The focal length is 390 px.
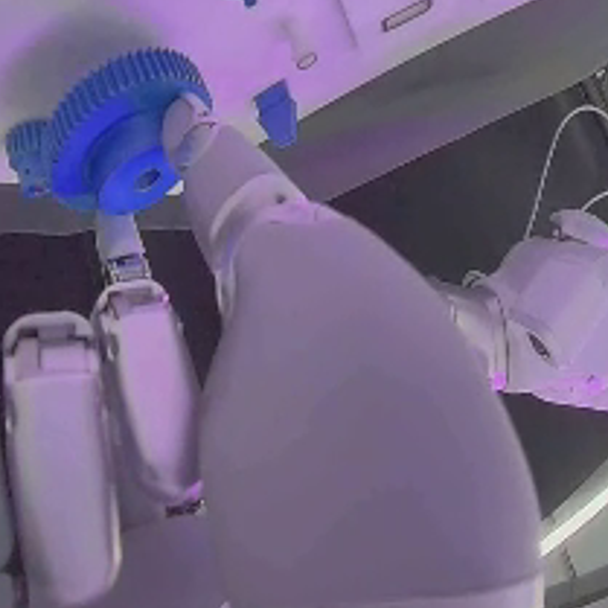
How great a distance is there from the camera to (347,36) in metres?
0.173

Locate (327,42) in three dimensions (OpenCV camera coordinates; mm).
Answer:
(14, -99, 171)

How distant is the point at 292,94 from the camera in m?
0.211

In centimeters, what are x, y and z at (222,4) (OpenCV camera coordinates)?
(-2.5, -8.2, 11.7)

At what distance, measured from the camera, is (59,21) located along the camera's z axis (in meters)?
0.086

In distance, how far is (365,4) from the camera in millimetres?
138

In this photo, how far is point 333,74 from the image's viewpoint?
20.7 cm

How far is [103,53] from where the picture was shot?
11.0 cm

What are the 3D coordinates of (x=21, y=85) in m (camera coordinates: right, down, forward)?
(-0.092, -0.059, 0.100)

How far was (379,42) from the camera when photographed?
0.565 feet

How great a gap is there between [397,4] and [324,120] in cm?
13.4

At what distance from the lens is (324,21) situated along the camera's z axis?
0.501 ft

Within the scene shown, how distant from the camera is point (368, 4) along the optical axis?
139mm

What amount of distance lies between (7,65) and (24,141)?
3.3 cm
